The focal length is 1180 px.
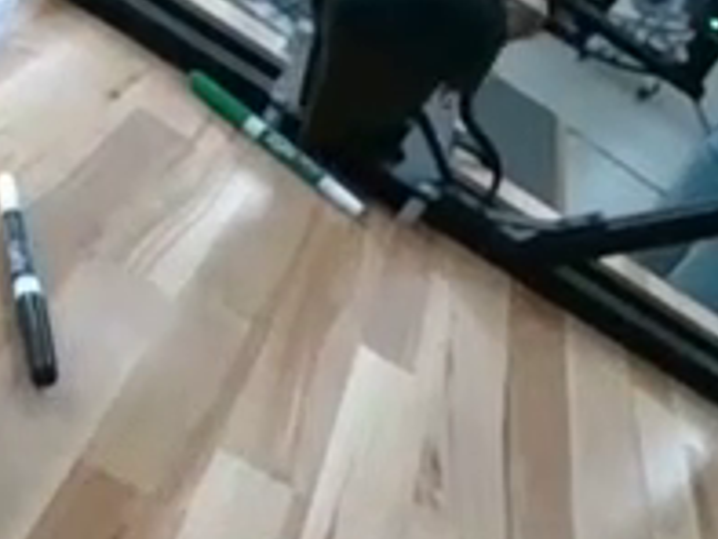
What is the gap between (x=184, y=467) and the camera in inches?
18.11

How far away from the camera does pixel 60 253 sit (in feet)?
1.777

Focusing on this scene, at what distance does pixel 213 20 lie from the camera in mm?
898

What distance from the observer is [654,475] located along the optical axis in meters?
0.702

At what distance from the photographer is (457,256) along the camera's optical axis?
82.0 centimetres

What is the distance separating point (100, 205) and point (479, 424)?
0.743ft

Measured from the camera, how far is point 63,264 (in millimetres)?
538

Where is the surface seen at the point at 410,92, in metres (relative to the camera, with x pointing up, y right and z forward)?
(0.066, 0.020, 0.466)

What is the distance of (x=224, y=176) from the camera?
71.4 cm

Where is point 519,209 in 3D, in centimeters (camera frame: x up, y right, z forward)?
(4.3, 12.1, 89.7)

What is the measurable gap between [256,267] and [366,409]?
0.362ft

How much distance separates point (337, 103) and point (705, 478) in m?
0.393

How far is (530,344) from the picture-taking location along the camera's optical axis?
0.766 metres

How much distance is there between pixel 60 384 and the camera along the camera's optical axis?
46.1 centimetres

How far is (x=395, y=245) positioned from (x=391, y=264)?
0.098 feet

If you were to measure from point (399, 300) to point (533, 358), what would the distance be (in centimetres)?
10.3

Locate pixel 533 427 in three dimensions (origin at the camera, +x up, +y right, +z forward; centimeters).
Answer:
(-9.1, 10.0, 66.5)
